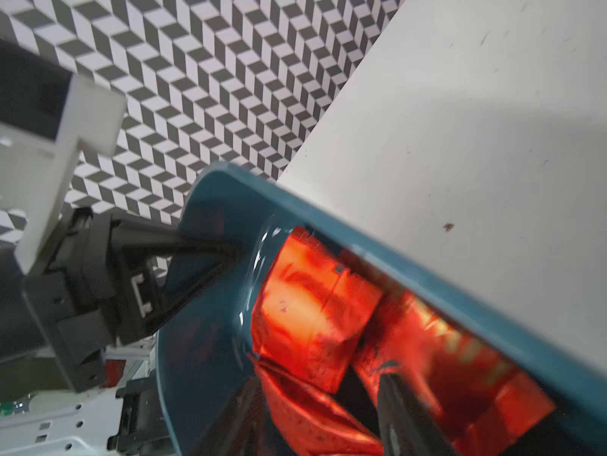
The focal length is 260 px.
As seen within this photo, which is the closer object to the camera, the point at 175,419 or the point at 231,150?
the point at 175,419

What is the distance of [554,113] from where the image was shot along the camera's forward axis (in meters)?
0.243

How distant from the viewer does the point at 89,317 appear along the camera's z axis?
0.116 m

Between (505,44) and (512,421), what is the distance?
14.14 inches

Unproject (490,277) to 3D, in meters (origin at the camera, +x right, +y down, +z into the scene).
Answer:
(0.167, 0.042, 0.231)

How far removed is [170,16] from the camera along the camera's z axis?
35.4 centimetres

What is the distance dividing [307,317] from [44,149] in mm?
137

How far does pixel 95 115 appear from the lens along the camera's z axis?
117 millimetres

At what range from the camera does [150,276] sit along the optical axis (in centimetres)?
14.9

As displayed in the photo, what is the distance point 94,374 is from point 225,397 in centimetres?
8.9

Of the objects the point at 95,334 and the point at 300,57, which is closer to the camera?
the point at 95,334

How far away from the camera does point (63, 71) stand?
0.108 m

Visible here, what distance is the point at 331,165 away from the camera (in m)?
0.403

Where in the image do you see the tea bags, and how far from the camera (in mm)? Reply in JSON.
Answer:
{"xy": [314, 308], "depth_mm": 120}

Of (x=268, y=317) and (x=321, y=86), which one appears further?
(x=321, y=86)

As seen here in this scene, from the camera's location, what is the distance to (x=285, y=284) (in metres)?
0.128

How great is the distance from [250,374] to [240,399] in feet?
0.457

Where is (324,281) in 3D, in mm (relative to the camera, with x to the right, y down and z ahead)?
(10, 24, 121)
